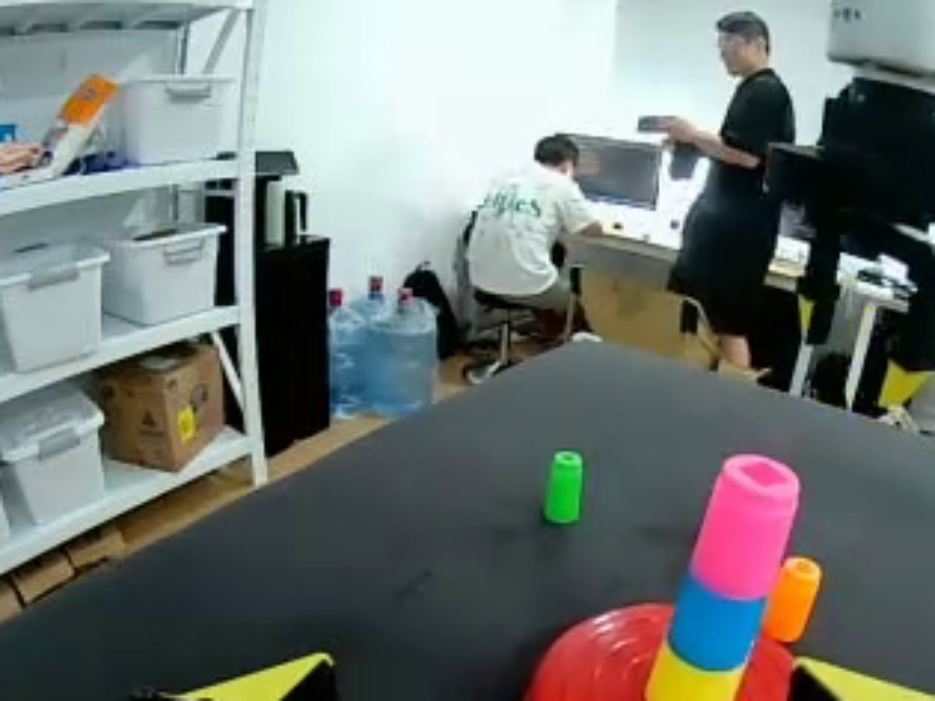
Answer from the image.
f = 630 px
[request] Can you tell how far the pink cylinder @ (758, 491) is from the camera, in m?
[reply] 0.241 meters
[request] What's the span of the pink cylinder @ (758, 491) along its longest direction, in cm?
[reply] 6.1 centimeters
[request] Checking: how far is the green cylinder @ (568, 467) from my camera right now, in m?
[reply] 0.492 meters
